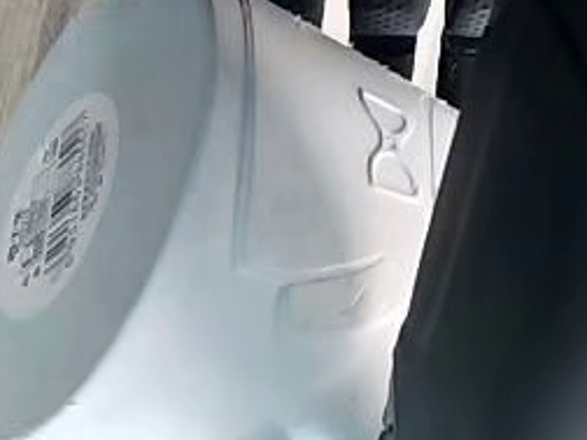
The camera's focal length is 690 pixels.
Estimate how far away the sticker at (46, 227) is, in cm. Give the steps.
Actual size ≈ 3.3 cm
Edge pixels: (9, 312), (106, 95)
Size in pixels = √((106 − 9)² + (312 − 95)²) = 238 px
Distance = focal length × actual size ÷ size in pixels = 690 × 3.3 ÷ 238 = 9.6 cm
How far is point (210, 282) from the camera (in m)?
0.075
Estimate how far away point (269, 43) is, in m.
0.086
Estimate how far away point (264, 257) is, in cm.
7.7
